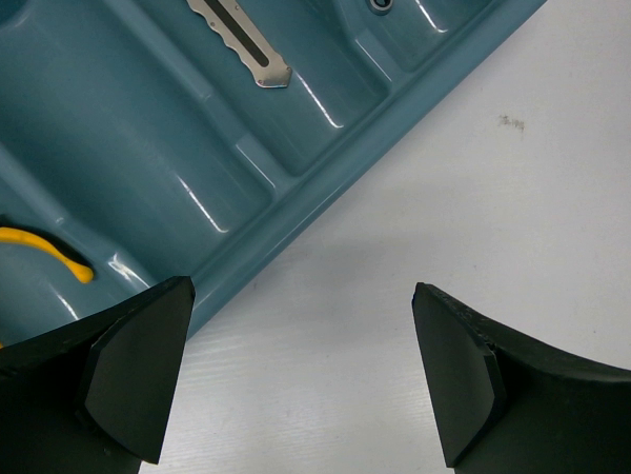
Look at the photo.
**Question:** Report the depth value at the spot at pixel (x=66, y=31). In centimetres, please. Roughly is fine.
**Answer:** I'd say 31 centimetres.

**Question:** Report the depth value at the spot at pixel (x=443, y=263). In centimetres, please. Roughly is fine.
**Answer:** The spot at pixel (x=443, y=263) sits about 37 centimetres away.

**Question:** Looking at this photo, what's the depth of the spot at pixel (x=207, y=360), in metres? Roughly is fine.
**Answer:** 0.34 metres or so.

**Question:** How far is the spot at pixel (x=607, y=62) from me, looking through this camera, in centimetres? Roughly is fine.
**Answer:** About 40 centimetres from the camera.

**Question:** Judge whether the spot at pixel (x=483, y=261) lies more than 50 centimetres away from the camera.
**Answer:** no

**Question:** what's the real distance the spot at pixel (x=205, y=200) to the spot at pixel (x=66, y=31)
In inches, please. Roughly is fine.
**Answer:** About 6 inches apart.

